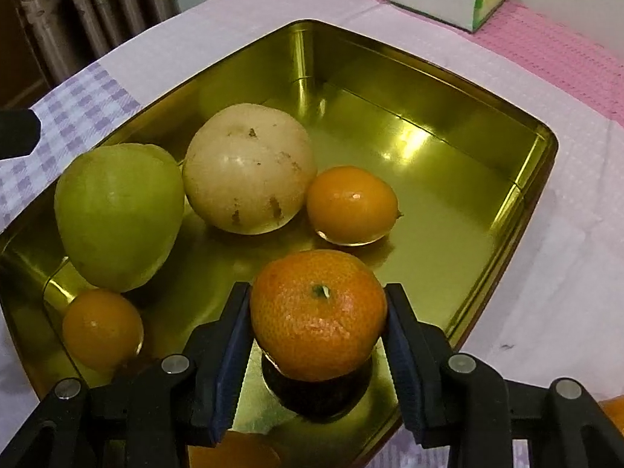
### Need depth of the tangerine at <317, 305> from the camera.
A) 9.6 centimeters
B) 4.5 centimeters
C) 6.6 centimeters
A) 9.6 centimeters

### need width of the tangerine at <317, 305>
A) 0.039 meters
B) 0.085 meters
A) 0.039 meters

